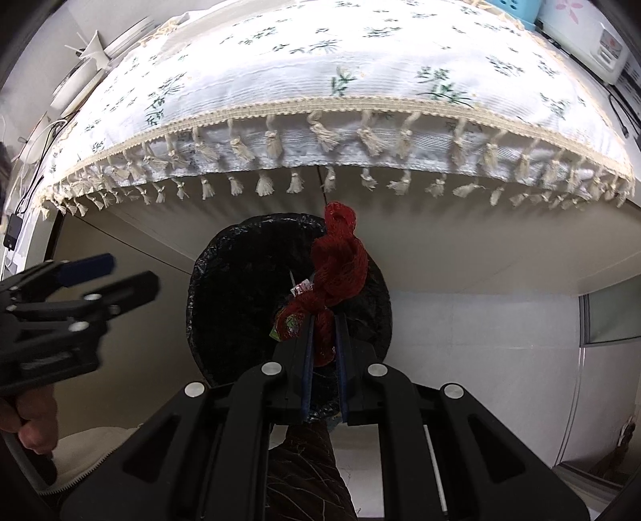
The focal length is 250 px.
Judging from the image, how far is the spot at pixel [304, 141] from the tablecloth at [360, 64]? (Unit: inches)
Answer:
2.7
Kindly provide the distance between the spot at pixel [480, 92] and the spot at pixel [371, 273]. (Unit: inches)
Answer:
9.2
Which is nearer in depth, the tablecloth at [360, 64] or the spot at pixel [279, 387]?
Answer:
spot at pixel [279, 387]
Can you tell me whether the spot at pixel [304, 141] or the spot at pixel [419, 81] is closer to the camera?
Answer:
spot at pixel [419, 81]
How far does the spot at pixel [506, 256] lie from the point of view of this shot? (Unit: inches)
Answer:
15.1
